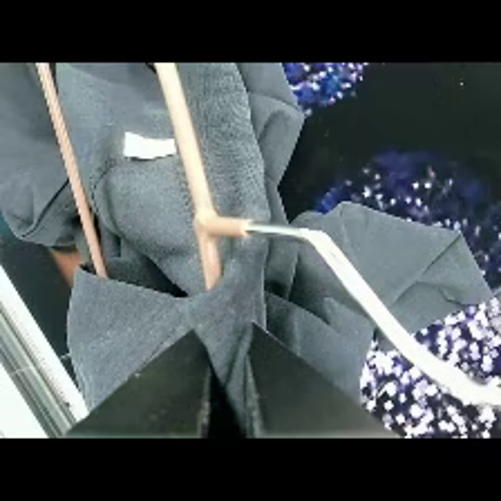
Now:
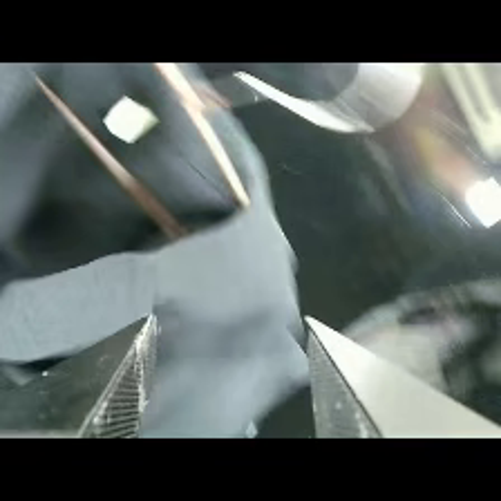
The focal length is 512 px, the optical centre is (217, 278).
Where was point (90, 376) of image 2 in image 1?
on the gripper
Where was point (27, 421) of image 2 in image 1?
on the gripper
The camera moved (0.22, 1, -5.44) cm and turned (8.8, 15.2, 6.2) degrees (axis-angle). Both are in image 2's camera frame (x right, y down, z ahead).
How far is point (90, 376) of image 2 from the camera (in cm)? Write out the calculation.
Match in image 1: it moves with the camera, so can't triangulate
Depth by eye ~ 11.6 cm
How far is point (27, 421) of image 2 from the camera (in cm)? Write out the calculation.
Match in image 1: it moves with the camera, so can't triangulate
Depth by eye ~ 9.7 cm
